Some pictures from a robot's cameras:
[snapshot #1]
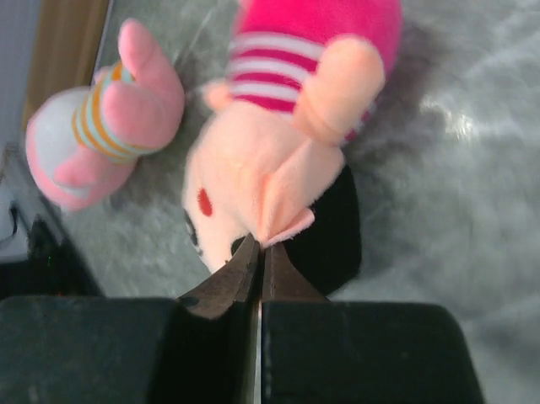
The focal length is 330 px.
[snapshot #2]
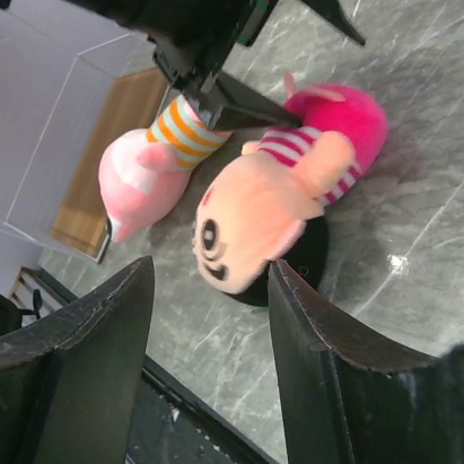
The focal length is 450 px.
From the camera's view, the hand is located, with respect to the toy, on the right.
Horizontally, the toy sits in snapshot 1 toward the left.
